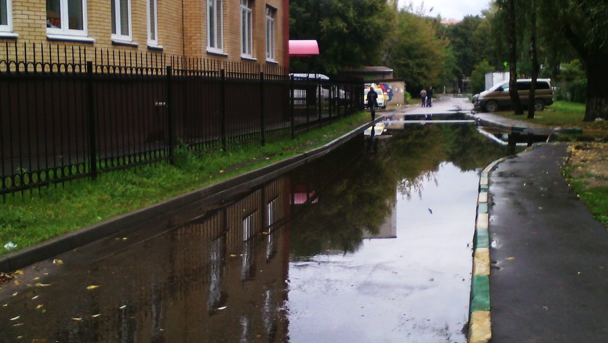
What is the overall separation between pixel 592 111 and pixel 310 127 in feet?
41.4

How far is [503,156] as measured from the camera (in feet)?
61.9

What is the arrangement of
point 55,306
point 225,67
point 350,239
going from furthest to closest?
1. point 225,67
2. point 350,239
3. point 55,306

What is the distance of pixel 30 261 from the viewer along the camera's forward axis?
7563 mm

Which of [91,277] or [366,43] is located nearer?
[91,277]

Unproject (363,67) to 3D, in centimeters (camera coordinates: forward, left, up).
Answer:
(6636, -534, 934)

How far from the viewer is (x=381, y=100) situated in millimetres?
53093

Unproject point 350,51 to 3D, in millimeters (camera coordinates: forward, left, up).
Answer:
(59235, -3691, 9585)

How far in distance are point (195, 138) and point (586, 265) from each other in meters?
9.68

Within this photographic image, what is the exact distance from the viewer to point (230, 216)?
1035cm

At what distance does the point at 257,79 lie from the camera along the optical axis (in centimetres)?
1839

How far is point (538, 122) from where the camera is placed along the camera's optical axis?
31.5m

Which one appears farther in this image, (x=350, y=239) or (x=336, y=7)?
(x=336, y=7)

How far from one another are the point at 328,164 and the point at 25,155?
7.13m

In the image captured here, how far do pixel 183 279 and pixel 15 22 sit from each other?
8.77 metres

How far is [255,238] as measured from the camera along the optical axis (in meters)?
8.89

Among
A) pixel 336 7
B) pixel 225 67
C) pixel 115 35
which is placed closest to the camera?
pixel 115 35

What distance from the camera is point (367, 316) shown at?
5846 millimetres

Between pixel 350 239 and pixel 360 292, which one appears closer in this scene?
pixel 360 292

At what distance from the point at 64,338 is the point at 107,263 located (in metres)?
2.29

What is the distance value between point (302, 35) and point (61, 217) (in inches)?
2021

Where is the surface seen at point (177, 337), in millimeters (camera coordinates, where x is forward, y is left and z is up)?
(5352, 916, -1198)

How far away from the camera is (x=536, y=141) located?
23.6 meters
